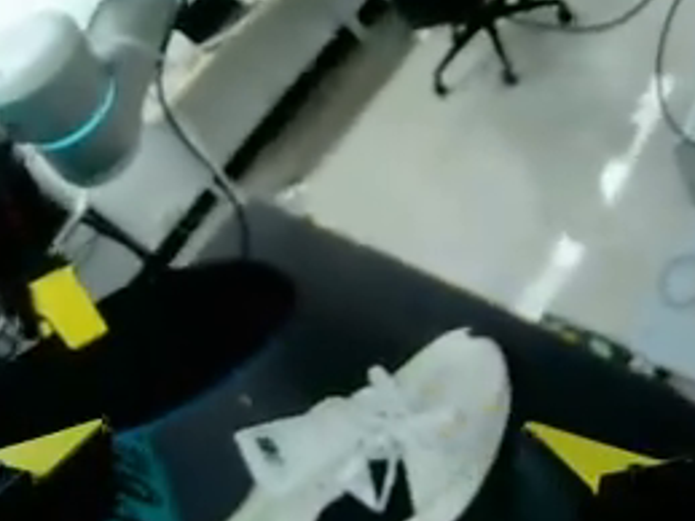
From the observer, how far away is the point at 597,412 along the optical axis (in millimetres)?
365

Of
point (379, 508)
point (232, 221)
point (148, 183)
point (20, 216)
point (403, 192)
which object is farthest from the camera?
point (148, 183)

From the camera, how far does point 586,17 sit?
77.04 inches

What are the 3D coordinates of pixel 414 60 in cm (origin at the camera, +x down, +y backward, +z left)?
(-101.0, -274.6, -34.9)

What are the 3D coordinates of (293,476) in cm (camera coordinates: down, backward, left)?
(14.5, -36.1, 3.4)

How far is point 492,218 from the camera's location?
1.723m

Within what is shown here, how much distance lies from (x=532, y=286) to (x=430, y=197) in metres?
0.642

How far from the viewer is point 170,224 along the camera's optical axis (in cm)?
329.4

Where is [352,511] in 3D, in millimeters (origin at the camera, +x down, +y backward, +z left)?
(177, -373, -5)

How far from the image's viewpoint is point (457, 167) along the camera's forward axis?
6.577ft

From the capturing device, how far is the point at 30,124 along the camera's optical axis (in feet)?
1.413

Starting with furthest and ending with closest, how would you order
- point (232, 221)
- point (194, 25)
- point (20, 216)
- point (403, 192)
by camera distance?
point (194, 25)
point (403, 192)
point (232, 221)
point (20, 216)

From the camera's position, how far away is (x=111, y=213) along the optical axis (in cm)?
309.9

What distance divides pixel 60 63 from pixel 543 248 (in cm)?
135.6

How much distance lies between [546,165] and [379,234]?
26.51 inches

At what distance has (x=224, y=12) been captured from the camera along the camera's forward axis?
277.3cm

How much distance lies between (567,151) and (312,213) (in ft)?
4.007

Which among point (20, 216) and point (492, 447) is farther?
point (492, 447)

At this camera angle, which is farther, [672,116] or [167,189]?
[167,189]

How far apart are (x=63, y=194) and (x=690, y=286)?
2.806 metres

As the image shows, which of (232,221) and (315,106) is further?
(315,106)

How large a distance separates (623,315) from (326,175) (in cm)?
170.1

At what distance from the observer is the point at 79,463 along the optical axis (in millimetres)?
89
